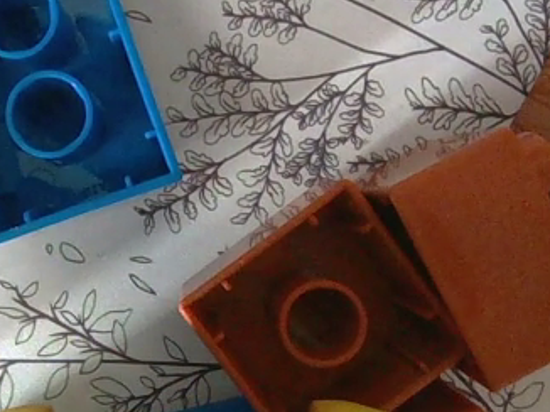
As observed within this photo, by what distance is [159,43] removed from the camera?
11.8cm

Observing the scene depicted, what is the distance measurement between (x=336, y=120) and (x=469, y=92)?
0.082ft

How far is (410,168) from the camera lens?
103 millimetres

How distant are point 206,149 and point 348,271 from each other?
35 mm

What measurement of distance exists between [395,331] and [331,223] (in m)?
0.02

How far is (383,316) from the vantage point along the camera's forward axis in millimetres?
104

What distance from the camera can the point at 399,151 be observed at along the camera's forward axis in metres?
0.12

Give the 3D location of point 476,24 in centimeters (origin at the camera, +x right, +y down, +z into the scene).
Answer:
(3.6, -3.3, 12.6)

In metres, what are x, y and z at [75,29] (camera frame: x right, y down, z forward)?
(-0.033, -0.029, 0.105)

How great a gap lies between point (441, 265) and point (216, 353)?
1.32 inches

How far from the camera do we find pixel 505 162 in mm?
94

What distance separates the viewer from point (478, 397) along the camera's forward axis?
128 mm

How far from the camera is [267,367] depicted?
0.10m

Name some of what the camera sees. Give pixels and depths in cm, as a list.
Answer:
- upturned orange lego (323, 321): 10.5 cm
- upturned blue lego (37, 85): 9.6 cm

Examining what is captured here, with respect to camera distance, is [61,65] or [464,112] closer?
[61,65]

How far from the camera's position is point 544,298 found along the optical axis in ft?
0.31
